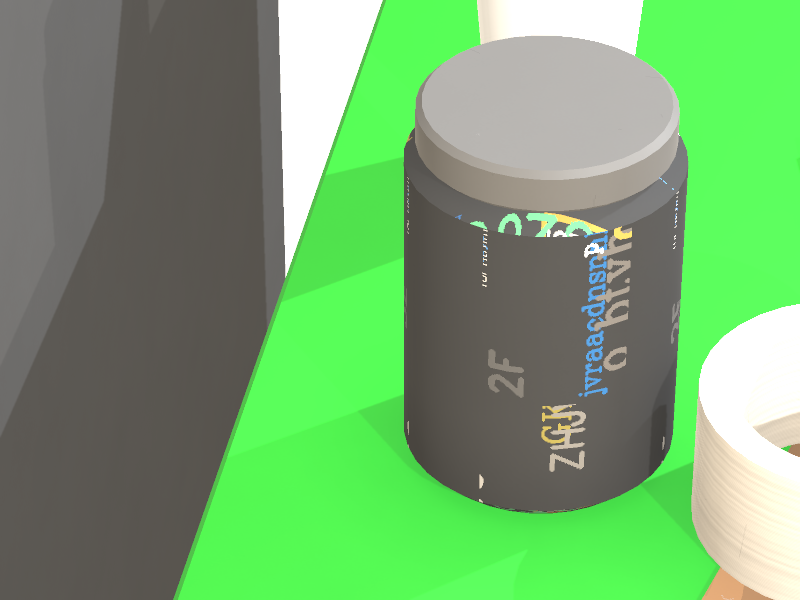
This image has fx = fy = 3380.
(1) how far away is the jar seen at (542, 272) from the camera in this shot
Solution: 100.4 cm
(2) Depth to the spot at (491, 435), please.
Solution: 104.3 cm
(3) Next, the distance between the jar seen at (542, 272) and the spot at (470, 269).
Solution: 2.3 cm
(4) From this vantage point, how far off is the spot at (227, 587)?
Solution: 103.7 cm
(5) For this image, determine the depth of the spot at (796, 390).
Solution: 107.8 cm
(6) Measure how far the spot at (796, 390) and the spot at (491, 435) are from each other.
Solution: 10.5 cm
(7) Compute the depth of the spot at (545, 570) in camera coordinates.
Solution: 104.3 cm
